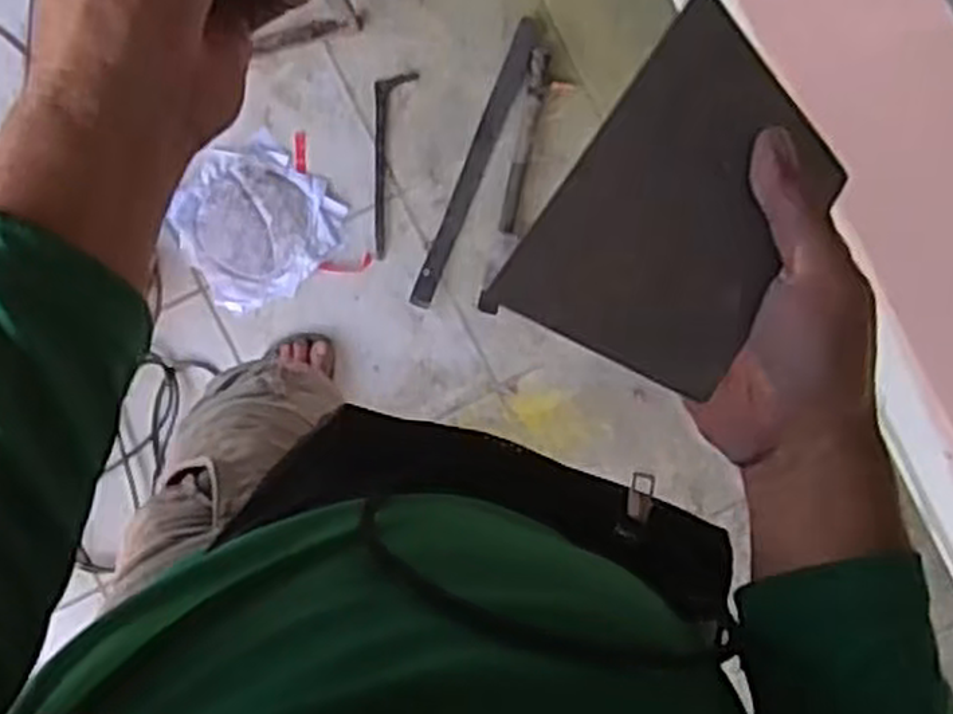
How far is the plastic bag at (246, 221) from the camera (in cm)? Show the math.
Edges: (328, 182), (213, 297)
True size across the line of sight ≈ 23.7 cm
Size in the image = sqrt((328 - 213)^2 + (297 - 182)^2) = 163 px
Focal length ≈ 1010 px
Depth = focal length * true size / size in the image = 1010 * 23.7 / 163 = 146.9 cm
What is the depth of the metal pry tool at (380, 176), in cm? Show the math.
Edges: (411, 70), (375, 256)
True size across the line of sight ≈ 27.9 cm
Size in the image = sqrt((411 - 375)^2 + (256 - 70)^2) = 189 px
Depth = focal length * true size / size in the image = 1010 * 27.9 / 189 = 149.1 cm
